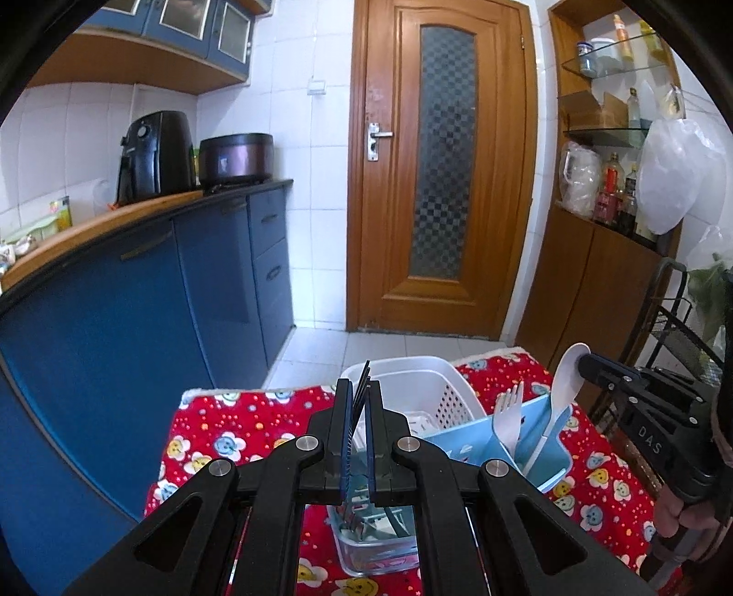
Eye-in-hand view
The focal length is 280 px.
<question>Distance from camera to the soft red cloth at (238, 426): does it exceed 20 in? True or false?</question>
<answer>false</answer>
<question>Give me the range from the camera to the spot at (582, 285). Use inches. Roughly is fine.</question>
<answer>31 in</answer>
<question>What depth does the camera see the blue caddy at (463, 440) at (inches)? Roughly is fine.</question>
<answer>7 in</answer>
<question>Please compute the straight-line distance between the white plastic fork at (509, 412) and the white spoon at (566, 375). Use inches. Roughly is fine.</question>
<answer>2 in</answer>
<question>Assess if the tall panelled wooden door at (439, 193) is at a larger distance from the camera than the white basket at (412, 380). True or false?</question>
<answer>true</answer>
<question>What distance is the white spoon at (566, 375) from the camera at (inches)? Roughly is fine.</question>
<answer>7 in</answer>
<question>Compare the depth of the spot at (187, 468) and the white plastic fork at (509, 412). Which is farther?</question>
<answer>the spot at (187, 468)</answer>
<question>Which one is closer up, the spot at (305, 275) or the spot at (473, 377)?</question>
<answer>the spot at (473, 377)</answer>
